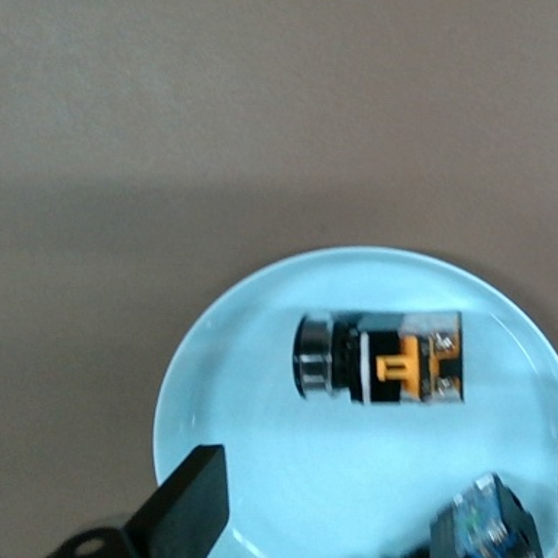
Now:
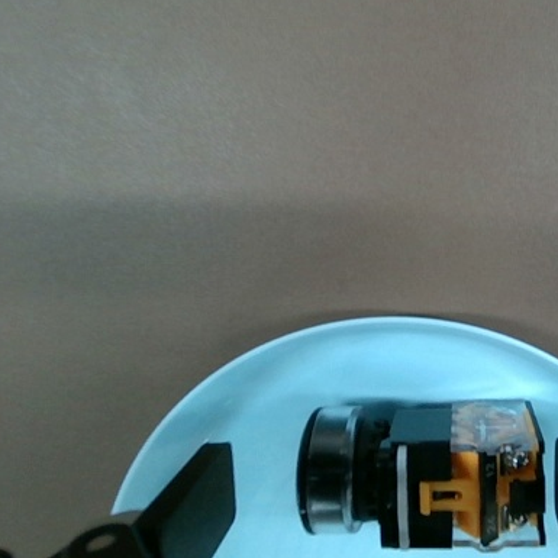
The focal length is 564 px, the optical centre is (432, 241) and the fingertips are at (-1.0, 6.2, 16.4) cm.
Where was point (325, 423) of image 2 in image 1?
[312, 324]
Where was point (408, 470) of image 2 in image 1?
[369, 349]
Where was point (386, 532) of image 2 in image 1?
[354, 391]
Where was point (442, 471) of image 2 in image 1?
[393, 350]
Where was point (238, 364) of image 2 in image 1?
[249, 282]
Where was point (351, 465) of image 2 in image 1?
[330, 351]
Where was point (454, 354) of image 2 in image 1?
[408, 276]
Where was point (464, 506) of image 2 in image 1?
[408, 375]
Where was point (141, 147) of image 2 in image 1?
[174, 124]
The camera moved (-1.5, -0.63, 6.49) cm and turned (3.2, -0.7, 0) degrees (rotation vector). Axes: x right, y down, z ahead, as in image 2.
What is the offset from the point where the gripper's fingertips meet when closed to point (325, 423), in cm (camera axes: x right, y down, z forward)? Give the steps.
Match in image 1: (312, 324)
Lens distortion: small
With the camera's turn undone = (312, 324) rotated by (-3.2, 0.7, 0) degrees = (318, 356)
Disparity in y = 356 - 423 = -67 px
Pixels from centre = 356 - 241 = 115 px
Depth = (focal length * move down - pixels from centre * move ahead) / disparity = (564 * (-0.63) - 115 * 6.49) / (-67) = (-355.32 - 746.35) / (-67) = -1101.67 / (-67) = 16.4 cm
Right of the camera = (x - centre x) * depth / focal length = (325 - 432) * 16.4 / 564 = -3.1 cm
Down from the camera = (y - centre y) * depth / focal length = (423 - 241) * 16.4 / 564 = 5.3 cm
Offset = (right, down, depth) - fingertips = (-3.1, 5.3, 16.4) - (-1.0, 6.2, 16.4) = (-2.1, -0.9, 0.0) cm
Between the fingers? maybe
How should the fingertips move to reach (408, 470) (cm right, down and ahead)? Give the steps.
Match in image 1: (369, 349)
Lens distortion: small
With the camera's turn undone = (369, 349) rotated by (-3.2, 0.7, 0) degrees = (375, 382)
Disparity in y = 382 - 470 = -88 px
Pixels from centre = 382 - 241 = 141 px
Depth = (focal length * move down - pixels from centre * move ahead) / disparity = (564 * (-0.63) - 141 * 6.49) / (-88) = (-355.32 - 915.09) / (-88) = -1270.41 / (-88) = 14.4 cm
Right of the camera = (x - centre x) * depth / focal length = (408 - 432) * 14.4 / 564 = -0.6 cm
Down from the camera = (y - centre y) * depth / focal length = (470 - 241) * 14.4 / 564 = 5.8 cm
Offset = (right, down, depth) - fingertips = (-0.6, 5.8, 14.4) - (-1.0, 6.2, 16.4) = (0.4, -0.4, -2.0) cm
Between the fingers? yes
